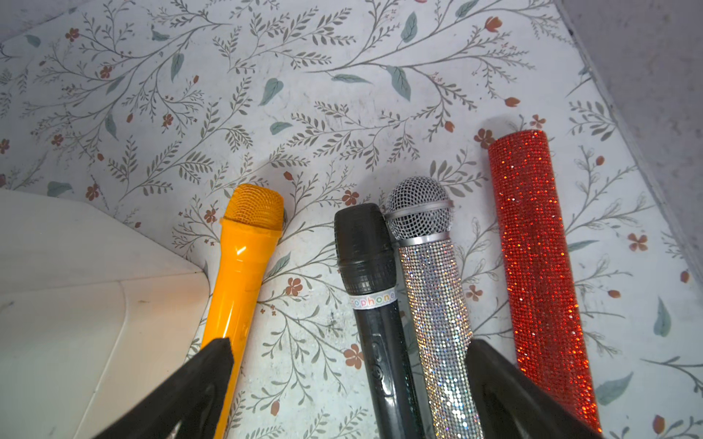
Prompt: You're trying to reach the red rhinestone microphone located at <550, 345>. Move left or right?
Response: right

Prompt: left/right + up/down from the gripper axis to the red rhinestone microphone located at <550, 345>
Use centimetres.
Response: 13.2 right / 5.6 down

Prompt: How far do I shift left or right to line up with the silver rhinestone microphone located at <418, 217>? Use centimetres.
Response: 4.8 right

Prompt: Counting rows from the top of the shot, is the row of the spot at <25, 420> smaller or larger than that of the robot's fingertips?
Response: larger

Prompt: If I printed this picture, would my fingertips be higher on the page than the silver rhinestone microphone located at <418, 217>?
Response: no

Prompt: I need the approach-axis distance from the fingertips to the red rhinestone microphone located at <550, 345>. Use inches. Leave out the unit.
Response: 1.9

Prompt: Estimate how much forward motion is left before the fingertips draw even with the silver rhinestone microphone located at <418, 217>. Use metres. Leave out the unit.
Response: 0.093

